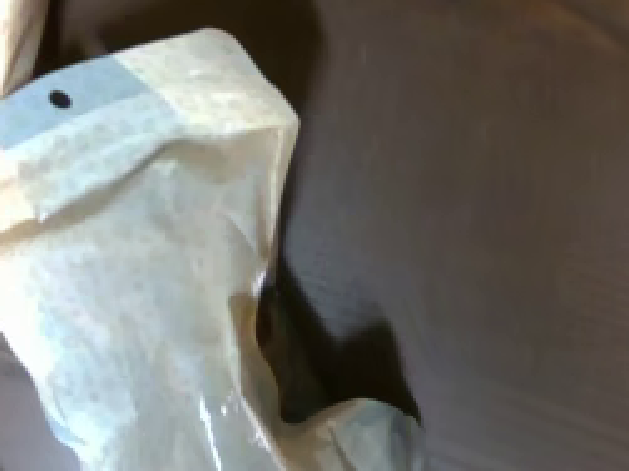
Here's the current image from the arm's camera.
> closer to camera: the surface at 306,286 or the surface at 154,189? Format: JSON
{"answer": "surface at 154,189"}
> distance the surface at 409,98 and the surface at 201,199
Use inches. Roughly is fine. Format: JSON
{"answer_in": 4}
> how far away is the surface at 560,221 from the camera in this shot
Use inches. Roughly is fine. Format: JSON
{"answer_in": 12}
